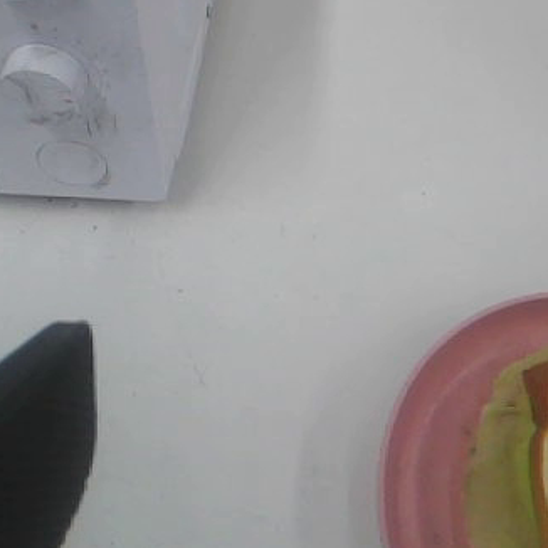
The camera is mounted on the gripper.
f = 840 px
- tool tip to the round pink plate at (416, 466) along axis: 207 mm
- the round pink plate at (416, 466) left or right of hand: right
